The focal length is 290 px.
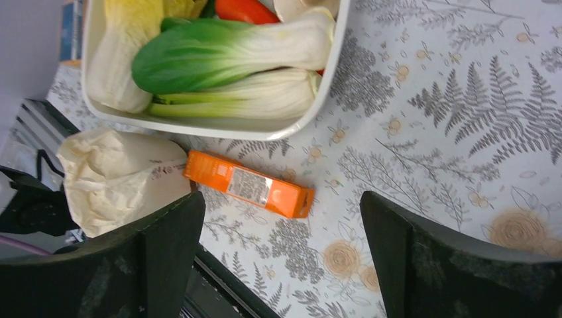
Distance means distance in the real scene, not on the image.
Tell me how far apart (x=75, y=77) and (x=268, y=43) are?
17.15 inches

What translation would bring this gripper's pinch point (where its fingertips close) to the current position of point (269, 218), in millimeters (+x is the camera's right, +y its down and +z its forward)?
(-17, 54, 217)

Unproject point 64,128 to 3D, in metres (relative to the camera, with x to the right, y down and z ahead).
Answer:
(-0.414, -0.063, 0.536)

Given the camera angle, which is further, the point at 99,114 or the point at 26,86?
the point at 26,86

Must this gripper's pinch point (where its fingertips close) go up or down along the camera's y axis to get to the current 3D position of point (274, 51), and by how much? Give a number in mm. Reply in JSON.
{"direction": "up", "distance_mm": 131}

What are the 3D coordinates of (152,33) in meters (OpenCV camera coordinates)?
(-0.167, -0.164, 0.361)

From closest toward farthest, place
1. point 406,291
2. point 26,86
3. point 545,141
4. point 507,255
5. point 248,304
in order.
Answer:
point 507,255
point 406,291
point 545,141
point 248,304
point 26,86

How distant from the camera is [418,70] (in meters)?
0.307

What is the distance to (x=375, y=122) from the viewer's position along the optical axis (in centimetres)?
32.2

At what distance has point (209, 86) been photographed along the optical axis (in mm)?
343

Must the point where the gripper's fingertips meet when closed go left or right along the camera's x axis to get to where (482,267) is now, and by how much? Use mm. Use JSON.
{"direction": "right", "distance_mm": 42}

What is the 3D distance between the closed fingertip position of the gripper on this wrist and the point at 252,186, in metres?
0.197

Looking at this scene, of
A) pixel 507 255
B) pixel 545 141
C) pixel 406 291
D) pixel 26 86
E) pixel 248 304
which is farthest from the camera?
pixel 26 86

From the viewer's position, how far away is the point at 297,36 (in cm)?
27.7

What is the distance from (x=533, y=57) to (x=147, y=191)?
1.334ft

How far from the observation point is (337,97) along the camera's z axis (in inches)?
13.34

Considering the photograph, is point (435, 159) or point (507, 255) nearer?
point (507, 255)

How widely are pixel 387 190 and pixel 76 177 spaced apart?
0.345 metres

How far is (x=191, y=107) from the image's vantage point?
0.383 m

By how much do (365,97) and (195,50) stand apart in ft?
0.643

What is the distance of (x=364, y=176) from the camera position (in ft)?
1.063

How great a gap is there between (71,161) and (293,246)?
0.268 m

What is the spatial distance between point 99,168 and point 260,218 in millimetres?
194

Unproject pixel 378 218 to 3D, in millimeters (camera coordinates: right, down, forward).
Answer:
(40, 24, 122)

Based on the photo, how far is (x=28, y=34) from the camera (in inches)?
20.91

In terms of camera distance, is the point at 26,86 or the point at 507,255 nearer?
the point at 507,255

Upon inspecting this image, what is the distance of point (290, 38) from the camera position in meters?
0.281
